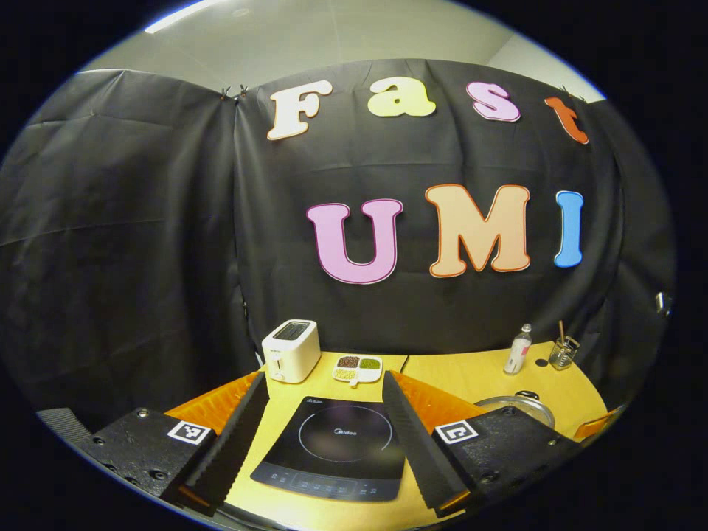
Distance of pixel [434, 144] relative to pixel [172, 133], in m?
approximately 0.876 meters
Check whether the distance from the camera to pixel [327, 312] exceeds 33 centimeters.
yes
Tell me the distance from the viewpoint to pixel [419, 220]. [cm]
approximately 66.8 centimeters
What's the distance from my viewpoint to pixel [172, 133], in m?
approximately 0.507 meters
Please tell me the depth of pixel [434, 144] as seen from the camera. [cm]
approximately 60.6 centimeters
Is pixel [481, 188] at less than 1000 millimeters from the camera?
yes
